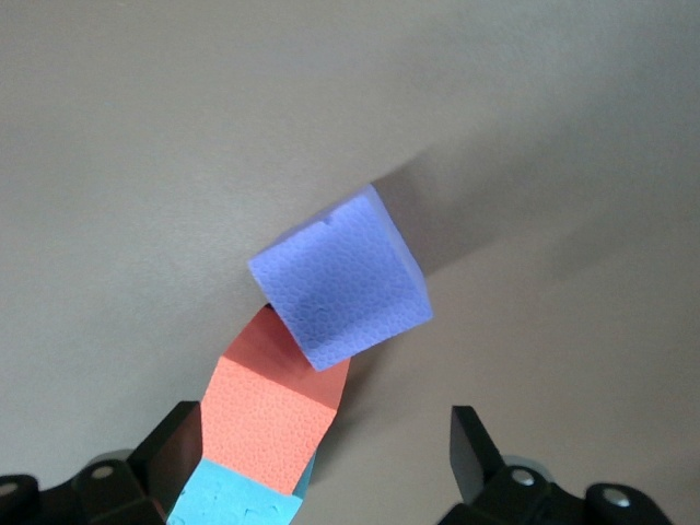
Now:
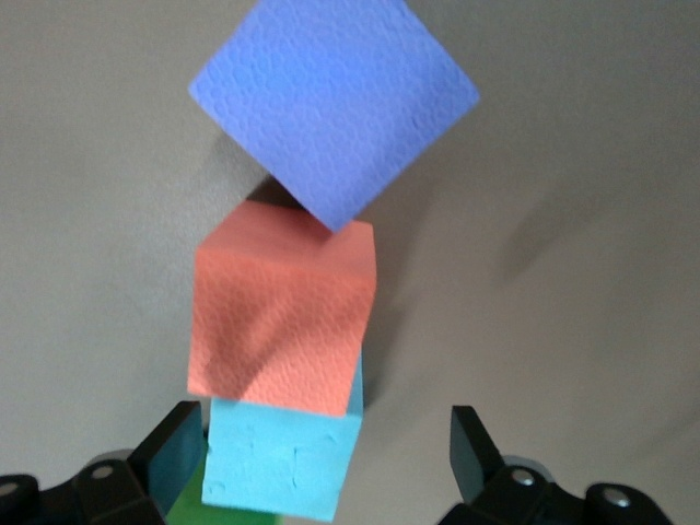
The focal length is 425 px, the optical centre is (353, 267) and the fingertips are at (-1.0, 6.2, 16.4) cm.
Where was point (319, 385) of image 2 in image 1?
[278, 469]
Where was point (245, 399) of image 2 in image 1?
[222, 464]
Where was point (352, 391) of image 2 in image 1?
[301, 478]
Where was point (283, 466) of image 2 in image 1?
[234, 520]
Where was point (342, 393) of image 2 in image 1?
[293, 479]
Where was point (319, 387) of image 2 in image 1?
[278, 470]
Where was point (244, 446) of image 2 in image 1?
[209, 497]
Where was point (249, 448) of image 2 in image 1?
[213, 500]
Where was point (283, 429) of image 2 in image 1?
[242, 492]
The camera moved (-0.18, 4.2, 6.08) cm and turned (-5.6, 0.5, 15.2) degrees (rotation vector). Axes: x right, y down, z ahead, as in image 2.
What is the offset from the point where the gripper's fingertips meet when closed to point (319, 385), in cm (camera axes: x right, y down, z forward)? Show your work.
Same point in image 1: (278, 469)
Lens distortion: small
Corrected for the turn = (278, 469) rotated by (5.6, -0.5, -15.2) degrees = (325, 433)
Disparity in y = 433 - 385 = 48 px
Pixels from centre = 433 - 267 = 166 px
Depth = (focal length * move down - pixels from centre * move ahead) / disparity = (425 * 4.2 - 166 * 6.08) / 48 = (1785 - 1009.28) / 48 = 775.72 / 48 = 16.2 cm
Right of the camera = (x - centre x) * depth / focal length = (319 - 353) * 16.2 / 425 = -1.3 cm
Down from the camera = (y - centre y) * depth / focal length = (385 - 267) * 16.2 / 425 = 4.5 cm
From the fingertips = (right, down, depth) - fingertips = (-1.3, 4.5, 16.2) - (-1.0, 6.2, 16.4) = (-0.3, -1.7, -0.2) cm
If I closed now, would that point be between the fingertips? maybe
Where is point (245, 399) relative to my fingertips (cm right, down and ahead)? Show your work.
Same point in image 1: (222, 464)
Lens distortion: small
Corrected for the turn = (222, 464) rotated by (5.6, -0.5, -15.2) degrees = (272, 443)
Disparity in y = 443 - 399 = 44 px
Pixels from centre = 443 - 267 = 176 px
Depth = (focal length * move down - pixels from centre * move ahead) / disparity = (425 * 4.2 - 176 * 6.08) / 44 = (1785 - 1070.08) / 44 = 714.92 / 44 = 16.2 cm
Right of the camera = (x - centre x) * depth / focal length = (245 - 353) * 16.2 / 425 = -4.1 cm
Down from the camera = (y - centre y) * depth / focal length = (399 - 267) * 16.2 / 425 = 5.0 cm
From the fingertips = (right, down, depth) - fingertips = (-4.1, 5.0, 16.2) - (-1.0, 6.2, 16.4) = (-3.1, -1.2, -0.2) cm
If I closed now, would that point be between the fingertips? maybe
